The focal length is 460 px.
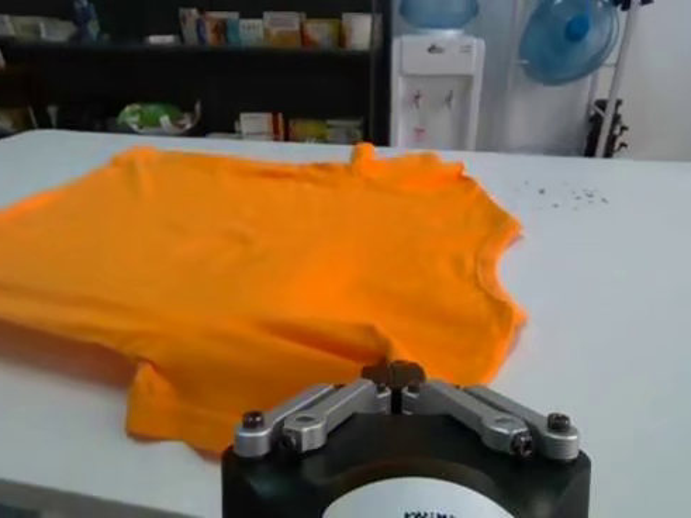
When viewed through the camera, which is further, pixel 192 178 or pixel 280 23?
pixel 280 23

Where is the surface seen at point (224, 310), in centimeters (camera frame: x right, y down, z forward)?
(-8.9, 3.8, 34.6)

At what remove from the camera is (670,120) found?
69.18 inches

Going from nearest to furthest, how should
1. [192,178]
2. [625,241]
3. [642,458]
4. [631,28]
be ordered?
[642,458] → [625,241] → [192,178] → [631,28]

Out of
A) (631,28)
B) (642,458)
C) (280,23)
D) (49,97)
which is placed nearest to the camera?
(642,458)

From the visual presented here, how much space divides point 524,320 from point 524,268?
8.2 cm

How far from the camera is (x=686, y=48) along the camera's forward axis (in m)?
1.63

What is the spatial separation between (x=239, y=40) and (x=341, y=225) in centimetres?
167.6

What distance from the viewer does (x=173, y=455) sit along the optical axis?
9.67 inches

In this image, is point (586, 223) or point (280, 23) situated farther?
point (280, 23)

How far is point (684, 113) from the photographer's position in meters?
1.73

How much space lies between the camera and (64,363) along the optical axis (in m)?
0.31

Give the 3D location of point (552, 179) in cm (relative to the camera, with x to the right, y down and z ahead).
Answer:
(26.9, -10.3, 58.3)

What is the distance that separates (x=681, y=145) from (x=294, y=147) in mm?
1815

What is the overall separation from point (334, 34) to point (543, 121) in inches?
36.09

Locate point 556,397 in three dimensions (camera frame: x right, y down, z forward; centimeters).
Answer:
(12.7, 8.3, 26.8)

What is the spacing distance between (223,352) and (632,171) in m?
0.59

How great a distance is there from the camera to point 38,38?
2.00 m

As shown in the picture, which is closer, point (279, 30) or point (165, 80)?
point (279, 30)

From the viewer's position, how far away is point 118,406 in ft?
0.91

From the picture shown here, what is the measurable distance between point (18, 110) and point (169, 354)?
8.627 feet

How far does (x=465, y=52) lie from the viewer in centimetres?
145.9

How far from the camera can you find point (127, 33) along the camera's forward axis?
2053 mm
